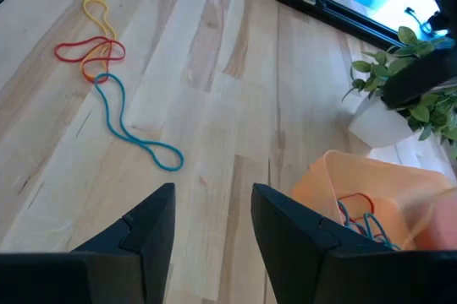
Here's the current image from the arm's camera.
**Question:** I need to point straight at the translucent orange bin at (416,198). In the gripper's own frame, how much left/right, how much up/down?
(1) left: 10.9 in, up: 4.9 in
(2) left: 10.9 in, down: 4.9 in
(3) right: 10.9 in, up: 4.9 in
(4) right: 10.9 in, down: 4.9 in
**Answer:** 4

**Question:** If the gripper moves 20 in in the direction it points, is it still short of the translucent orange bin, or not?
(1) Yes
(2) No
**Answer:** 2

